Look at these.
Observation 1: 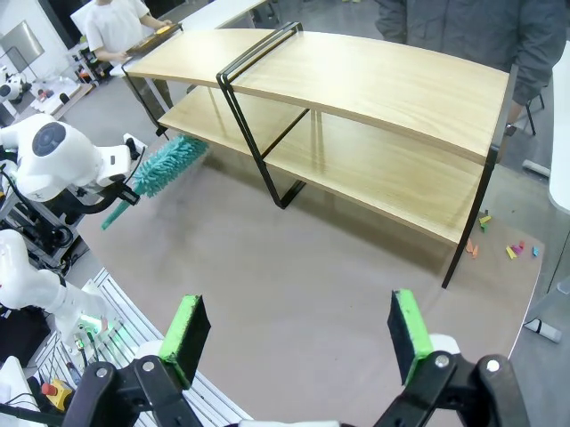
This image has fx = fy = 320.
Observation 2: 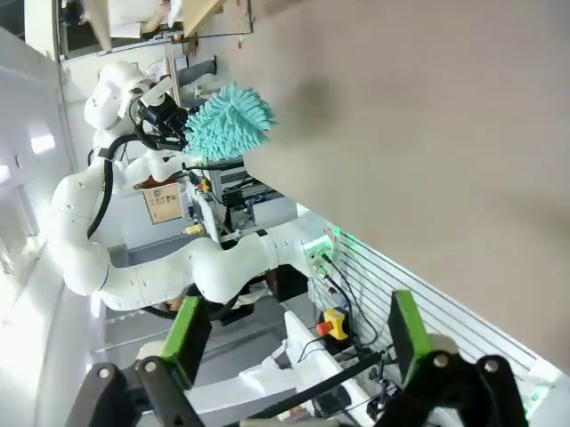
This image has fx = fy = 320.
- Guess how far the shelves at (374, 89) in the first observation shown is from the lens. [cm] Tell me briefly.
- Close to 38.7 cm.
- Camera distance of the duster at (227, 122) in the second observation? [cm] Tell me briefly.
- About 47.0 cm.
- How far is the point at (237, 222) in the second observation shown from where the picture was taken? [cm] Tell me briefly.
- Its depth is about 254.0 cm.
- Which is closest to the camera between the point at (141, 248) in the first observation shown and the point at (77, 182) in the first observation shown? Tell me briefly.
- The point at (77, 182) in the first observation shown is closer.
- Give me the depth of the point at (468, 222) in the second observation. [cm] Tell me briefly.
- Depth: 32.0 cm.
